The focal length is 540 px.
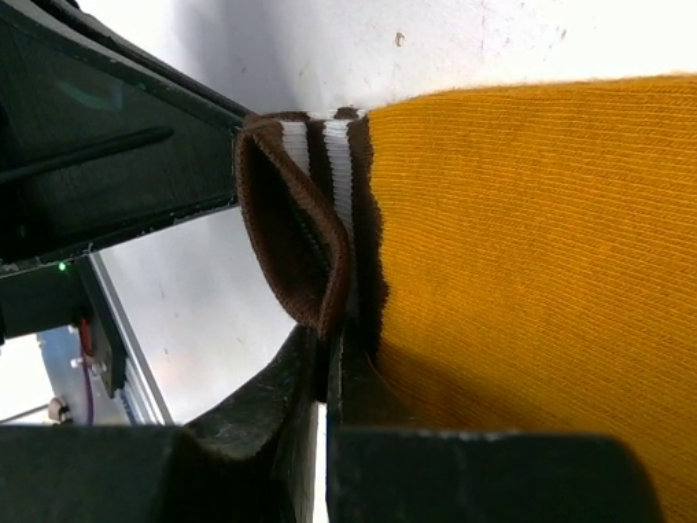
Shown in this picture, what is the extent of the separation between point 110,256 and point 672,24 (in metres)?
0.37

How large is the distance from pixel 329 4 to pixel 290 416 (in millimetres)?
105

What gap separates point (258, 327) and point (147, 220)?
0.08 meters

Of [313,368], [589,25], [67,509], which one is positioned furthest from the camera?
[313,368]

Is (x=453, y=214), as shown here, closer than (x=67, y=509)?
No

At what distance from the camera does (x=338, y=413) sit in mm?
82

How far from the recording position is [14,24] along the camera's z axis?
121mm

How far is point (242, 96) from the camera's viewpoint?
0.601 feet

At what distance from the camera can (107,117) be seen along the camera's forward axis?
0.442 feet

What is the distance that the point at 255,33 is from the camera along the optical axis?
6.62 inches

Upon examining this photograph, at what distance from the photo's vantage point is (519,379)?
0.11m

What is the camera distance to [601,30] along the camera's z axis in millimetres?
86

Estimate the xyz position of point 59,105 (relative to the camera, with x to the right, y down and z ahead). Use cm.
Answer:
(-7.2, -3.9, 13.3)

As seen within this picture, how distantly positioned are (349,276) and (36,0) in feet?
0.37

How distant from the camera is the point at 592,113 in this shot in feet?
0.29

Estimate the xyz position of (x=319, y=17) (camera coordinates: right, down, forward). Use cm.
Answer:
(-0.8, -6.4, 14.2)

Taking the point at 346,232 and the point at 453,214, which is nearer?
the point at 453,214
